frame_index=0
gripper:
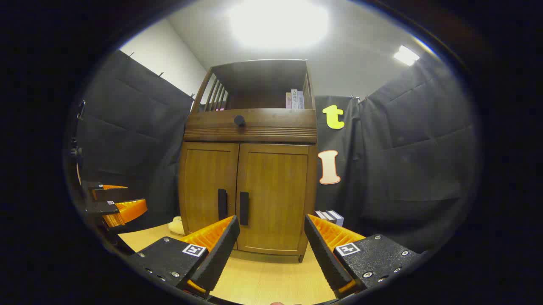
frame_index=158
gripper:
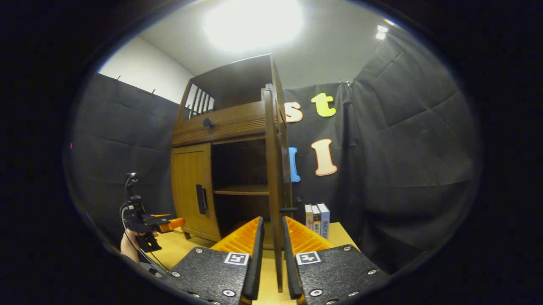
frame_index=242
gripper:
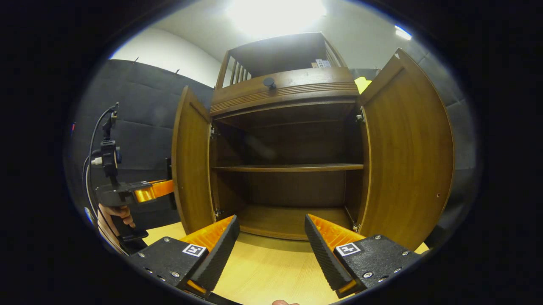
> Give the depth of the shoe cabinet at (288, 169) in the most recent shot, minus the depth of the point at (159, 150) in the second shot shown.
-67.3 cm.
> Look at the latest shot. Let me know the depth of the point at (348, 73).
33.6 cm.
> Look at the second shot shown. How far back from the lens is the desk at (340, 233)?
49.3 cm.
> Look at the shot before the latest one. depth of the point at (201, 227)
43.6 cm.
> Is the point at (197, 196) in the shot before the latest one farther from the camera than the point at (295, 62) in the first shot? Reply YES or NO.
NO.
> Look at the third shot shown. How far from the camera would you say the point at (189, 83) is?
116.2 cm.
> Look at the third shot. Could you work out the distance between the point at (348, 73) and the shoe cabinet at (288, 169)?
44.2 cm.
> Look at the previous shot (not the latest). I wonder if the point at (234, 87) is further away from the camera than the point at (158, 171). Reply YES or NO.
NO.
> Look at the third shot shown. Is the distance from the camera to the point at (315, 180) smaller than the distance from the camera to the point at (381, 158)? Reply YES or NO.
NO.
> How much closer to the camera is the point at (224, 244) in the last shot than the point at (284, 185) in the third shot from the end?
34.8 cm.
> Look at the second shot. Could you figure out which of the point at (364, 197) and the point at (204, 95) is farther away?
The point at (204, 95).
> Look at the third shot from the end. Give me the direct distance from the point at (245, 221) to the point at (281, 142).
33.5 cm.
